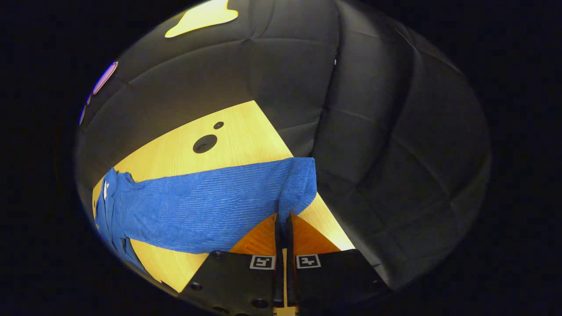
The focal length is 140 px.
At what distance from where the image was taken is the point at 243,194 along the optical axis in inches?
6.80

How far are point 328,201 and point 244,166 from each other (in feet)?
2.256

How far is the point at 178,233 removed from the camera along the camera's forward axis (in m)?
0.124

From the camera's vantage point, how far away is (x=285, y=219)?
135mm

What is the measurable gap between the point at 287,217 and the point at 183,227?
14.1 cm

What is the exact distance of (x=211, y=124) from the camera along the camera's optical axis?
30.0 cm

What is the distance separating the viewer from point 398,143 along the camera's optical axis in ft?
1.141

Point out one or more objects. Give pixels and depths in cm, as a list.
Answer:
- wooden table (246, 127): 27.7 cm
- sleeve cuff (298, 184): 16.6 cm

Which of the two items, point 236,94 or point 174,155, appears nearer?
point 174,155

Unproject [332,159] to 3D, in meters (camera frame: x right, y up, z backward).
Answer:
(0.218, 0.010, -0.583)

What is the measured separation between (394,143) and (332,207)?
526mm

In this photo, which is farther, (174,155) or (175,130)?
(175,130)

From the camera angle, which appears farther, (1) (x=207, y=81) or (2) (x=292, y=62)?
(2) (x=292, y=62)

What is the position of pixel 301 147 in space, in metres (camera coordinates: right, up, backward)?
(0.088, 0.068, -0.625)

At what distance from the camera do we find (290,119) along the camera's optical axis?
47.8 cm

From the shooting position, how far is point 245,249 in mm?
79

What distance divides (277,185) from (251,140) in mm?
118

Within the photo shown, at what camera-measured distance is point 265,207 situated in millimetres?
160
